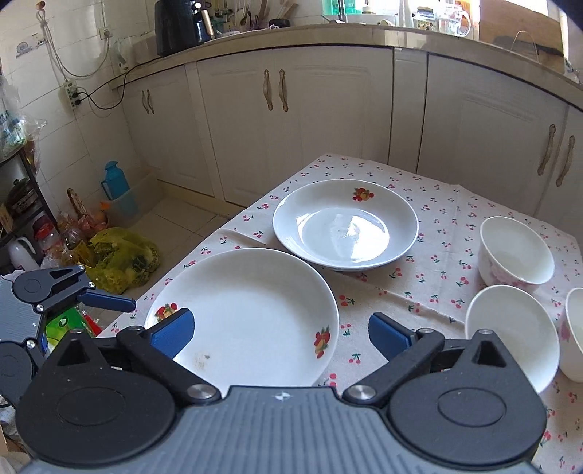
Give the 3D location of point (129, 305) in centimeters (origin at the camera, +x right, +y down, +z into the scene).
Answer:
(-14.4, 5.2, 22.4)

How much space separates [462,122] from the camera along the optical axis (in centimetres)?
49.9

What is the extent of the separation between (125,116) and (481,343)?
6.200 ft

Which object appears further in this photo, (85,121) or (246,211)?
(85,121)

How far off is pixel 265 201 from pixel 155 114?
3.851 feet

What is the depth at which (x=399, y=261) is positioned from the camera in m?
0.30

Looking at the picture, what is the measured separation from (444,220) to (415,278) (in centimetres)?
13.2

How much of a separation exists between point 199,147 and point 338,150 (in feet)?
2.28

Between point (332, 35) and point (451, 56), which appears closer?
point (451, 56)

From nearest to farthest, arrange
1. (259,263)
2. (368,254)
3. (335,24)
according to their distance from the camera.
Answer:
1. (259,263)
2. (368,254)
3. (335,24)

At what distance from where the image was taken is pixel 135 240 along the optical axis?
1067mm

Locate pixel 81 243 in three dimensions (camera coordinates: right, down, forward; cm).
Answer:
(-93.9, -2.8, 101.8)

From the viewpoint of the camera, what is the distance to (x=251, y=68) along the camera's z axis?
0.74 meters

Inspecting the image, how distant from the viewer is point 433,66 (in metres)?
0.45

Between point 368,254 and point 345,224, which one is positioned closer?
point 368,254

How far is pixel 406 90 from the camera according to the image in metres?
0.54

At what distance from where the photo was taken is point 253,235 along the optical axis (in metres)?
0.36

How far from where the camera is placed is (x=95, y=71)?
3.505ft

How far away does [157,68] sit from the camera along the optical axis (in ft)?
3.05

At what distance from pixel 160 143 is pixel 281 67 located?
3.019 ft

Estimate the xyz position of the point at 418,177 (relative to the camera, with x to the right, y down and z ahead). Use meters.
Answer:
(0.249, -0.133, 0.438)

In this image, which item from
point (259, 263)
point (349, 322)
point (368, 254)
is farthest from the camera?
point (368, 254)

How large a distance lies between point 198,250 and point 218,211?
3.492 ft
